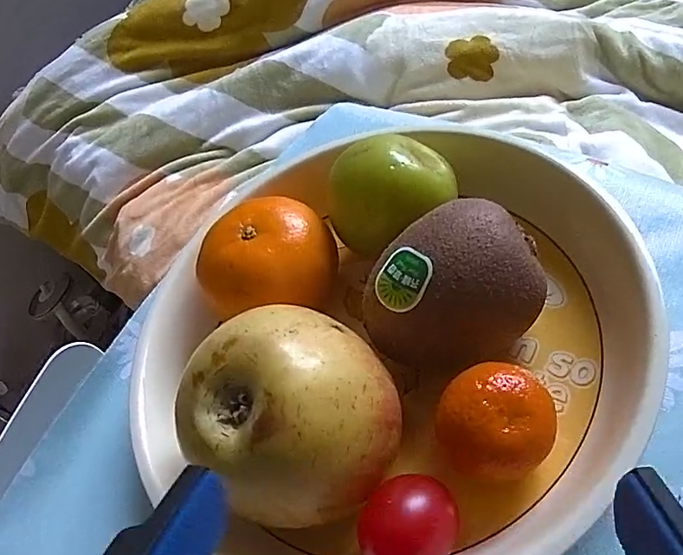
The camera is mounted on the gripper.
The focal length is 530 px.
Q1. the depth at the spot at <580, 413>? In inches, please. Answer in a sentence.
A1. Along the camera's viewing axis, the spot at <580, 413> is 6.4 inches out.

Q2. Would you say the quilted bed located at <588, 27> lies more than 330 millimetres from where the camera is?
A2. Yes.

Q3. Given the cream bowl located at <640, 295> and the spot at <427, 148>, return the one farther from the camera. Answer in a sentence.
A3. Comparing the spot at <427, 148> and the cream bowl located at <640, 295>, the more distant object is the spot at <427, 148>.

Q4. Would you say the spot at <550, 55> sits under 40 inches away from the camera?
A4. Yes.

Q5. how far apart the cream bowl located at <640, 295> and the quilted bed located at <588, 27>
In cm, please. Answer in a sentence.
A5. The real-world distance between the cream bowl located at <640, 295> and the quilted bed located at <588, 27> is approximately 51.9 centimetres.

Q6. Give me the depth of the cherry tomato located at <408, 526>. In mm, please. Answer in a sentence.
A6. Measured from the camera, the cherry tomato located at <408, 526> is 135 millimetres away.

